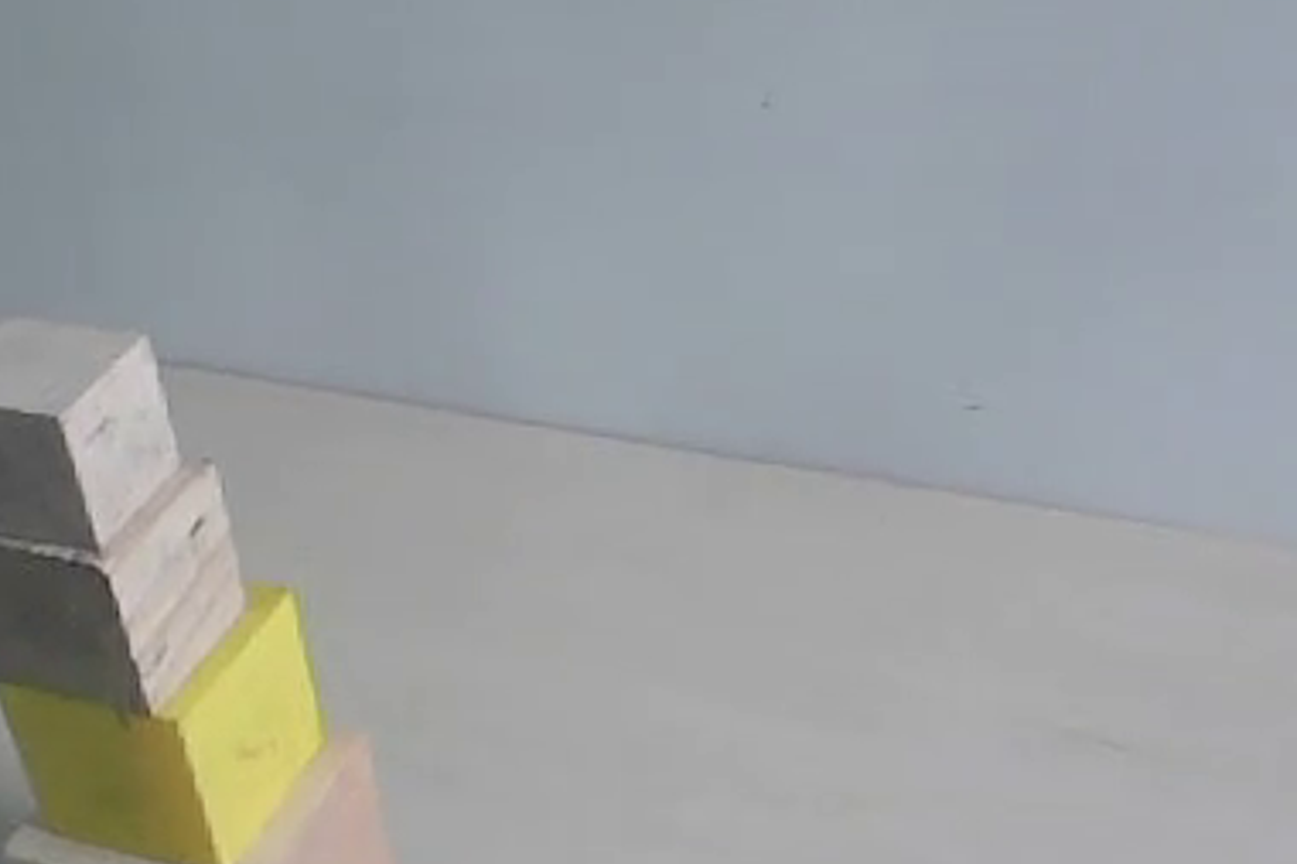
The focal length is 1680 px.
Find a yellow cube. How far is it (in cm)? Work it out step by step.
Location: (179, 787)
Endpoints: (40, 805), (315, 702)
Apparent span = √((315 − 40)² + (805 − 702)²) = 294 px
Actual span ≈ 8.2 cm
Distance = focal length × actual span / apparent span = 1680 × 8.2 / 294 = 46.9 cm
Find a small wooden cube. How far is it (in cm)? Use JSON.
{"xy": [117, 626], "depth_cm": 42.0}
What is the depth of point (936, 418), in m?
0.709
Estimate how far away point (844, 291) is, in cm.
68.4
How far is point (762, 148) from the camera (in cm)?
65.7
